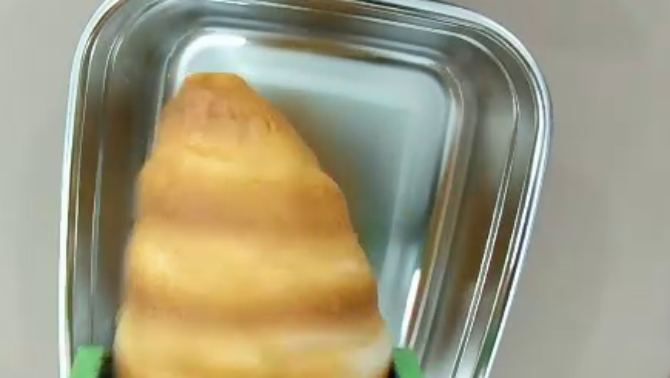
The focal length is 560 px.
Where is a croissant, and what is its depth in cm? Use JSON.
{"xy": [251, 327], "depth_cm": 10.9}
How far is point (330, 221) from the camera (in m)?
0.12
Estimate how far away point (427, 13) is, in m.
0.13
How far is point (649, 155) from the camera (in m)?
0.18
